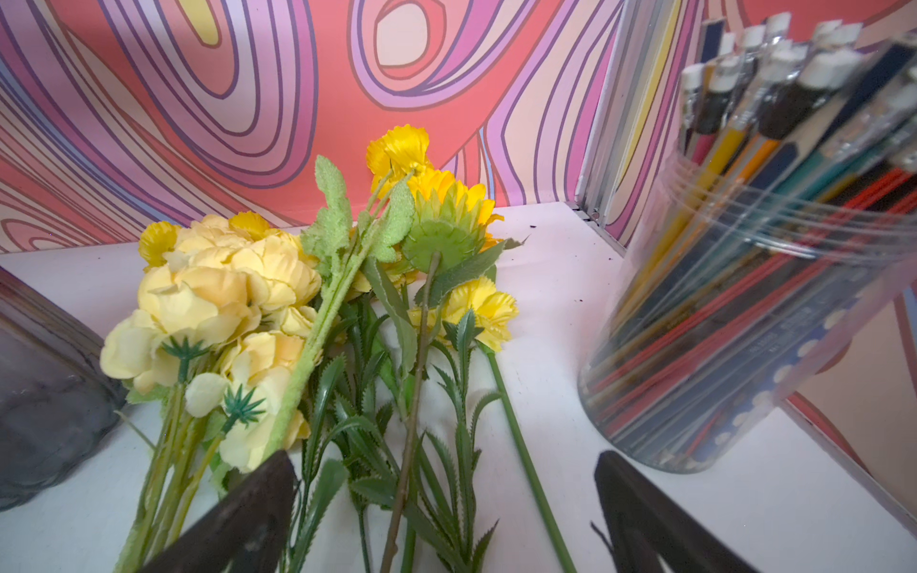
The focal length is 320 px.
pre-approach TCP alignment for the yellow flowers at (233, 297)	Left by 11.1 centimetres, up by 0.7 centimetres.
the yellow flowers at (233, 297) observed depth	16.8 centimetres.
